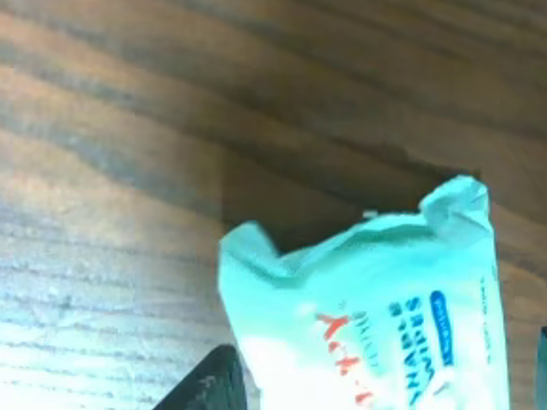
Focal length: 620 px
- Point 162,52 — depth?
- 15.8 cm
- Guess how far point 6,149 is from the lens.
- 15.4 cm
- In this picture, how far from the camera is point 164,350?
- 16.2 cm
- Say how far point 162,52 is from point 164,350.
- 7.4 cm
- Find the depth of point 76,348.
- 15.9 cm
